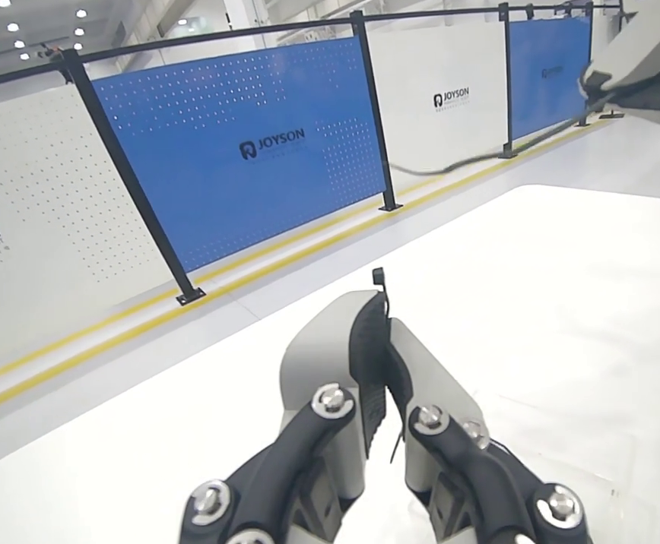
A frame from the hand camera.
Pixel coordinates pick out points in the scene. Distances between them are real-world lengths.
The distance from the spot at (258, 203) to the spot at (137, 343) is 100 cm.
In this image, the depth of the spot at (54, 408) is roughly 147 cm.
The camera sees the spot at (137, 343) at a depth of 179 cm.
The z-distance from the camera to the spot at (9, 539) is 25 cm.
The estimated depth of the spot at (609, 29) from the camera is 341 cm.
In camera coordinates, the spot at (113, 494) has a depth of 27 cm.
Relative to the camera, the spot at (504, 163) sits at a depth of 311 cm.
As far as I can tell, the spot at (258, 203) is 224 cm from the camera.
